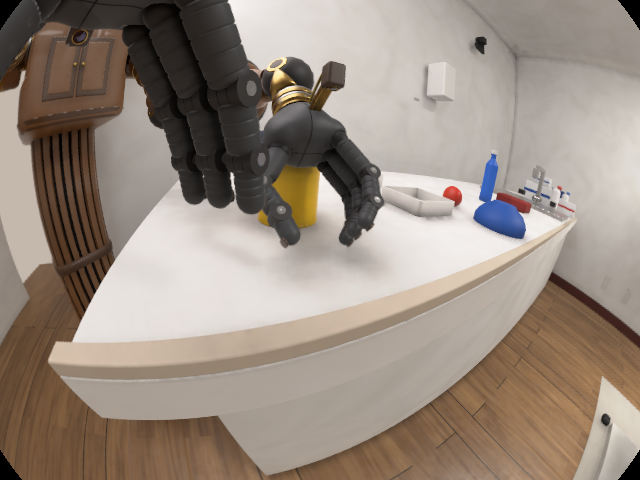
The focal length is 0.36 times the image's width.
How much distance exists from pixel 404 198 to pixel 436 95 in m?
1.54

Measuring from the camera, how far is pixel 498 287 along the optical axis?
0.862 ft

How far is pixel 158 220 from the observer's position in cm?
30.7

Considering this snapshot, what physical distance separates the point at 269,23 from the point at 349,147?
53.04 inches

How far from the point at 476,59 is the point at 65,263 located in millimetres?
3367

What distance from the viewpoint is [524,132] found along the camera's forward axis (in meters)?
2.04

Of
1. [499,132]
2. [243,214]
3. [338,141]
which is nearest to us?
[338,141]

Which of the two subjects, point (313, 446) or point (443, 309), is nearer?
point (443, 309)

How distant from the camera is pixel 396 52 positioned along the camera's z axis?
1223mm

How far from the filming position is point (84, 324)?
0.10m

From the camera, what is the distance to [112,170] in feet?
2.84

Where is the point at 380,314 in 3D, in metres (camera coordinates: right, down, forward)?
(0.041, 0.051, 0.149)

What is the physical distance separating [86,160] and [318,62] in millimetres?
1277

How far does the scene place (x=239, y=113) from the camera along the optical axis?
8.1cm

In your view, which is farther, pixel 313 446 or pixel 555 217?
pixel 555 217

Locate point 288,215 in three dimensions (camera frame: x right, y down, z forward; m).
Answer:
(-0.027, -0.021, 0.193)

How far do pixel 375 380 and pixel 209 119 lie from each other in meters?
0.45

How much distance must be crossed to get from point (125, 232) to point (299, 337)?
4.799 ft

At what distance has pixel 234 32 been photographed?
2.23 inches

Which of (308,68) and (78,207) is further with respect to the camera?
(78,207)

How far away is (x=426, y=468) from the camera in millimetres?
538

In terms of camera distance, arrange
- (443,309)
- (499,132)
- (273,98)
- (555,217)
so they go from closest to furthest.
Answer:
(443,309)
(273,98)
(555,217)
(499,132)

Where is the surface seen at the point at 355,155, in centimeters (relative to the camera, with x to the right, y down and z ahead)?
(3.5, -8.4, 21.7)
